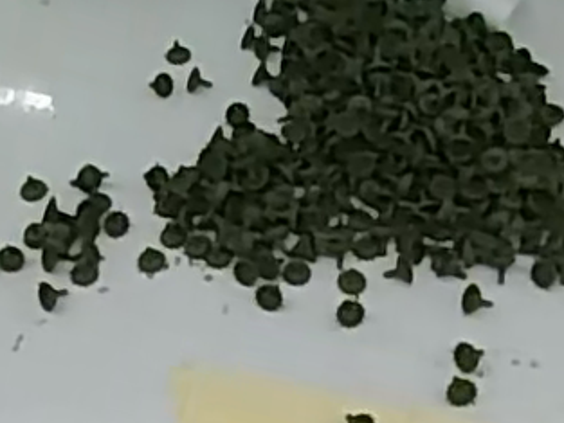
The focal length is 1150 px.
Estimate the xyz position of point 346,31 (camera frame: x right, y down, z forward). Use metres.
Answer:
(0.018, -0.051, 0.325)

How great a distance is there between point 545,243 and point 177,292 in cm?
9.4

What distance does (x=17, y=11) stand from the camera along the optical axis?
357 millimetres

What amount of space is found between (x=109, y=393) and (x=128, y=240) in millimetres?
43

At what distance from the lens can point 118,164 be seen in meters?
0.31

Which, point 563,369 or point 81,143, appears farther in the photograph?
point 81,143

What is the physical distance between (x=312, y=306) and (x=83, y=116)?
0.292ft

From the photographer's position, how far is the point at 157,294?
29.3 cm

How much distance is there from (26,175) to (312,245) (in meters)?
0.08

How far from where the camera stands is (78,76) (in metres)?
0.34

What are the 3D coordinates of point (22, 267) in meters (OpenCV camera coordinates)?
(-0.067, 0.014, 0.297)

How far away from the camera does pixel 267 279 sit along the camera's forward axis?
0.958 ft

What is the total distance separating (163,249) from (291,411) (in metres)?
0.06

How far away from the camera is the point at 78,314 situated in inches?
11.47

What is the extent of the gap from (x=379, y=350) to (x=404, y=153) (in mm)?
53

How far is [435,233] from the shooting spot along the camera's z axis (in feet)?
0.97

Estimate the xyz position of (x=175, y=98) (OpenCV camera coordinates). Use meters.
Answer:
(-0.031, -0.033, 0.328)

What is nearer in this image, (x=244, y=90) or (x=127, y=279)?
(x=127, y=279)

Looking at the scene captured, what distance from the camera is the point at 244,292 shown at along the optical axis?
0.29 metres

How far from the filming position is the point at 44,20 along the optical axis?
0.35m
